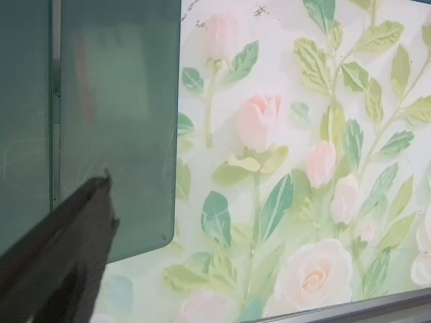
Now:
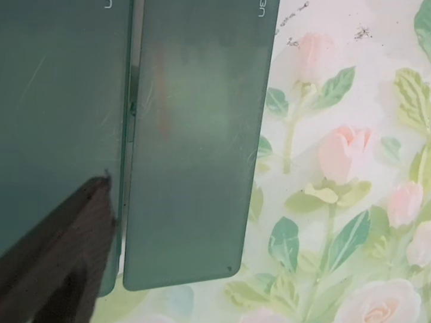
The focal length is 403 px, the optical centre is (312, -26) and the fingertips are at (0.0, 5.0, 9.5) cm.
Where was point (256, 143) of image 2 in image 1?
[176, 115]
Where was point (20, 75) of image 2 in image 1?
out of view
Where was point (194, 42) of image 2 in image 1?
[110, 24]
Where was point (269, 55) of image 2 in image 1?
[178, 35]
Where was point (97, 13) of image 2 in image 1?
[18, 4]
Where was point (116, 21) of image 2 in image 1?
[37, 14]
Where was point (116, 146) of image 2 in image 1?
[43, 127]
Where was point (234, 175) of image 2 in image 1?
[158, 143]
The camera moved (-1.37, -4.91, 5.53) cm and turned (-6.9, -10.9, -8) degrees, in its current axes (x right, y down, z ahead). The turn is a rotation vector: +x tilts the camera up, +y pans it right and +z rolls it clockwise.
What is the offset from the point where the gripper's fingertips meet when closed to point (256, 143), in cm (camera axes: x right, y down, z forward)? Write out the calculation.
Same point in image 1: (176, 115)
Lens distortion: small
Corrected for the turn = (176, 115) rotated by (6.9, 10.9, 8) degrees = (246, 44)
Shift in y = 44 − 143 = -99 px
Pixels from centre = 44 − (-26) = 70 px
Depth = (focal length × move down − pixels from centre × move ahead) ÷ shift = (403 × (-4.91) − 70 × 5.53) ÷ (-99) = (-1978.73 − 387.1) ÷ (-99) = -2365.83 ÷ (-99) = 23.9 cm
Right of the camera ≈ -3.3 cm
Down from the camera ≈ 9.4 cm
From the fingertips = (right, down, depth) − fingertips = (-3.3, 9.4, 23.9) − (0.0, 5.0, 9.5) = (-3.3, 4.4, 14.4) cm
Between the fingers? no
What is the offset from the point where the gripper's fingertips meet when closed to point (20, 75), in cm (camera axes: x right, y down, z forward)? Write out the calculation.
Same point in image 1: out of view, so can't triangulate
Estimated depth ≈ 18.3 cm
Right of the camera ≈ -13.2 cm
Down from the camera ≈ 4.3 cm
From the fingertips = (right, down, depth) − fingertips = (-13.2, 4.3, 18.3) − (0.0, 5.0, 9.5) = (-13.2, -0.7, 8.8) cm
Between the fingers? no
